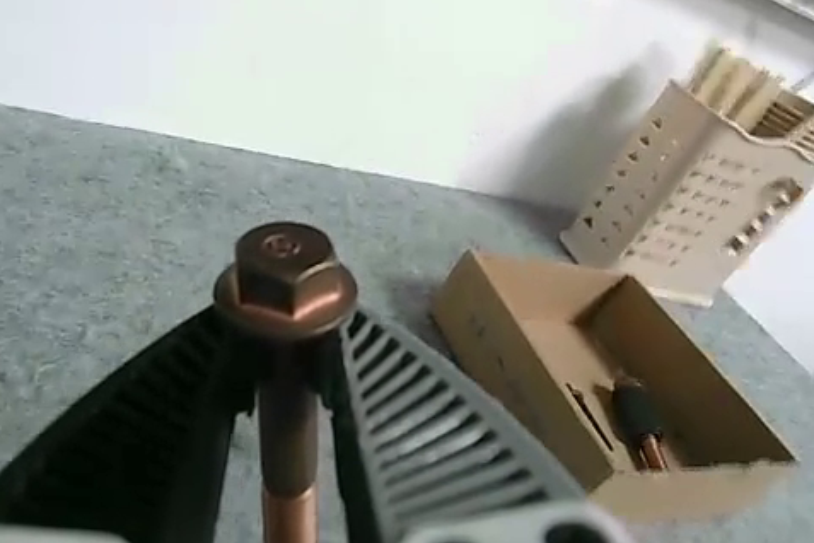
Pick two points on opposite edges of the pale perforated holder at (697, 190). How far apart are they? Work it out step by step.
Actual span: about 14.2 cm
Opposite edges: (631, 136), (767, 233)
Apparent span = sqrt((767 - 631)^2 + (233 - 136)^2) = 167 px
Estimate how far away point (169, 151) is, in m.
0.505
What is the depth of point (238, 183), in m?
0.512
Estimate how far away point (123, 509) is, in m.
0.084
